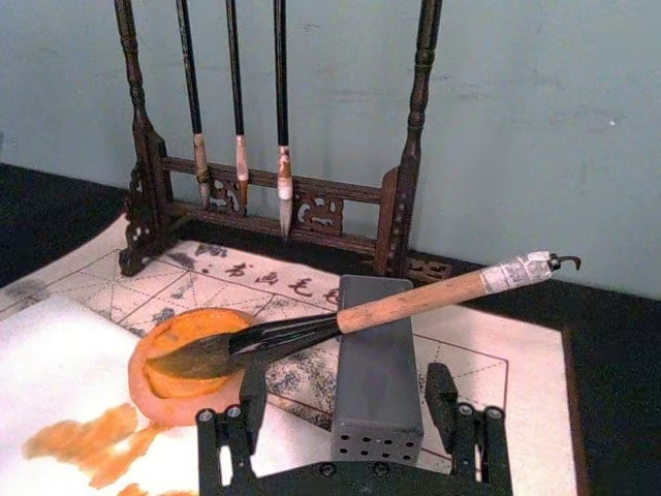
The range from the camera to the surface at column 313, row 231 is 359mm.
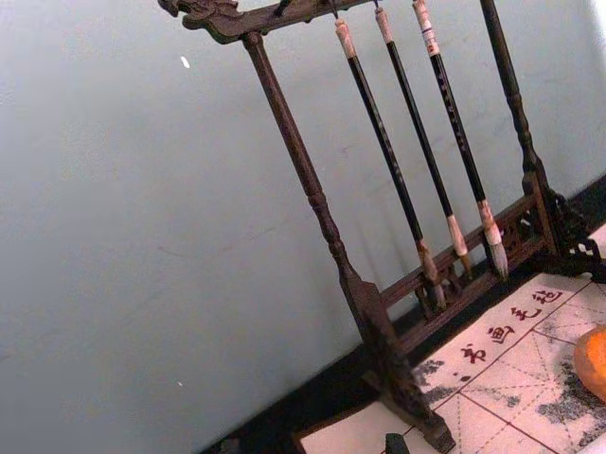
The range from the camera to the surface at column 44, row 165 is 314mm.
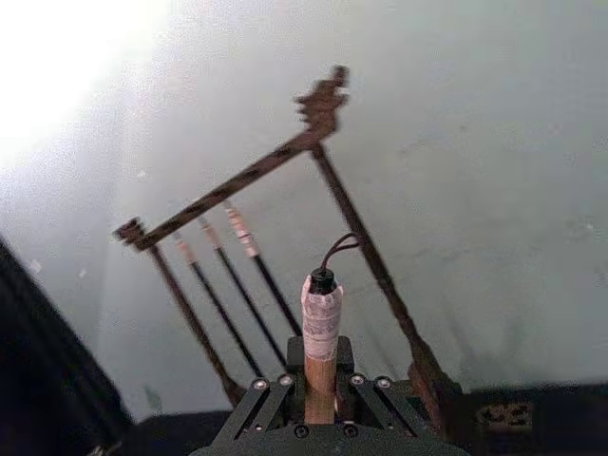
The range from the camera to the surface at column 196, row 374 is 730mm.
